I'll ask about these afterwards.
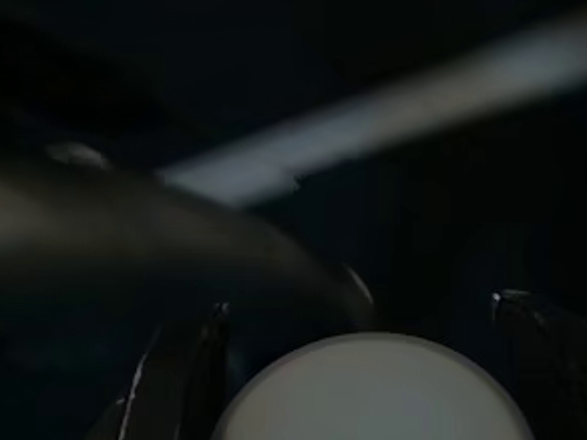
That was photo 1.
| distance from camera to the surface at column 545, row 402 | 8.9 cm |
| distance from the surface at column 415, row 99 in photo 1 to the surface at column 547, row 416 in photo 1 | 82.3 cm |
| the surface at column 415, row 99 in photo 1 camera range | 88.9 cm |
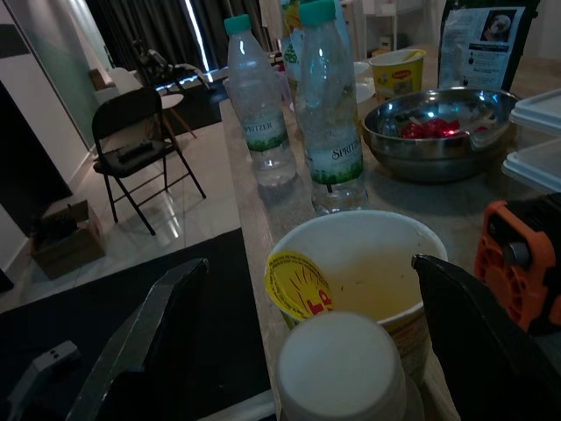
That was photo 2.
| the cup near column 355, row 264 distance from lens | 23.5 cm |
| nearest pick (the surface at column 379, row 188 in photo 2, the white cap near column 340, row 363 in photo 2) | the white cap near column 340, row 363 in photo 2 |
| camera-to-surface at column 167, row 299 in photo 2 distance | 7.8 cm |
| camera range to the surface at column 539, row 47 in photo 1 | 85.5 cm |
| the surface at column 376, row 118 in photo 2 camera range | 46.0 cm |
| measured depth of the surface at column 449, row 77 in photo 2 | 50.8 cm |
